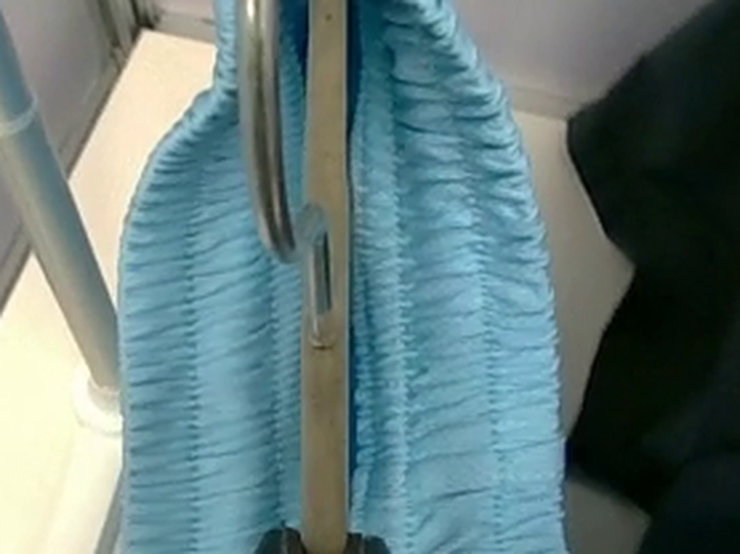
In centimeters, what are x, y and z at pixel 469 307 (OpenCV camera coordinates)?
(1.5, 0.5, 16.1)

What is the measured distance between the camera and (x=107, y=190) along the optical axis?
66.2 centimetres

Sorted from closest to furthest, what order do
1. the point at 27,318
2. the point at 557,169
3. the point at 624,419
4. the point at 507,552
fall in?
1. the point at 507,552
2. the point at 624,419
3. the point at 27,318
4. the point at 557,169

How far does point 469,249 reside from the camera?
16.2 centimetres

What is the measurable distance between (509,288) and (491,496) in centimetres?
3.2

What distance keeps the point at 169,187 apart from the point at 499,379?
5.8cm

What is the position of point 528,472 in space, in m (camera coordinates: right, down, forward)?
(0.024, 0.030, 0.157)

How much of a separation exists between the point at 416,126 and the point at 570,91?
55.6 centimetres

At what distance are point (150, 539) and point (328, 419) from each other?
4.1 cm

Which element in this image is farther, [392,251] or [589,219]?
[589,219]

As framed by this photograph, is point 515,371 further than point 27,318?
No

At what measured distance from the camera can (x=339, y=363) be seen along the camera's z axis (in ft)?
0.443

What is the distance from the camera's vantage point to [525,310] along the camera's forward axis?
0.162 metres

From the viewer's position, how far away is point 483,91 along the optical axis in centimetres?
15.9

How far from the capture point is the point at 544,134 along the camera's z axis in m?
0.685

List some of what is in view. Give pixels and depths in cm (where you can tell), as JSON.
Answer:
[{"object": "light blue shorts", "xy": [461, 395], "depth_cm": 15.8}, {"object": "hanger", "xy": [323, 315]}]

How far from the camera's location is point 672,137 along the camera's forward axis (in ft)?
1.897

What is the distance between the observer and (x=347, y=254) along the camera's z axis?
140 mm
